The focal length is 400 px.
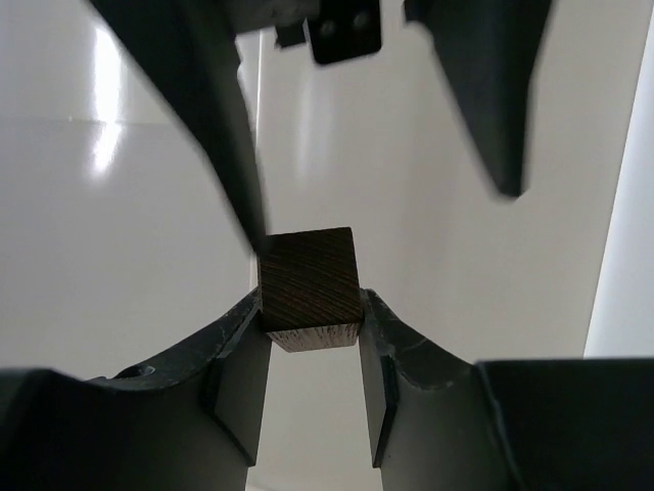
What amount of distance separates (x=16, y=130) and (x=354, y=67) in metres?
0.683

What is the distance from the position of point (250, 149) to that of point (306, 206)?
55.1 cm

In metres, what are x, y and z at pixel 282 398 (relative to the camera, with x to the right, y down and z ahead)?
(-0.085, 0.265, 0.720)

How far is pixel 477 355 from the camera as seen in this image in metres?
0.636

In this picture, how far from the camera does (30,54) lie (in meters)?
0.755

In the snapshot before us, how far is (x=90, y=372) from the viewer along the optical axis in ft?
2.704

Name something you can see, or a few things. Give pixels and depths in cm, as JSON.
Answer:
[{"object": "small dark brown wood block", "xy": [309, 285], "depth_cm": 11.6}]

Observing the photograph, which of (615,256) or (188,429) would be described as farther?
(615,256)

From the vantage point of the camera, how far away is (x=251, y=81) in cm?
64.4

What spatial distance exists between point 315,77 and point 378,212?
23.3cm

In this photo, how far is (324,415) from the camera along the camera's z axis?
2.325ft

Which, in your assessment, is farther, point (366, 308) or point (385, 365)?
point (366, 308)

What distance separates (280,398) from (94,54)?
0.714 meters

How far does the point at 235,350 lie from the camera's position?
0.089 m

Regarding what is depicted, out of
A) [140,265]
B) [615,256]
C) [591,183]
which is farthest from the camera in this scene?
[140,265]

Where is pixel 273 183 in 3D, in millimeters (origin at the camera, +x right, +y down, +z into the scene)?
(-93, -112, 662)

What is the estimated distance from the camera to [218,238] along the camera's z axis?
719 millimetres

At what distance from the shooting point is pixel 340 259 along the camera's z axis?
0.119m
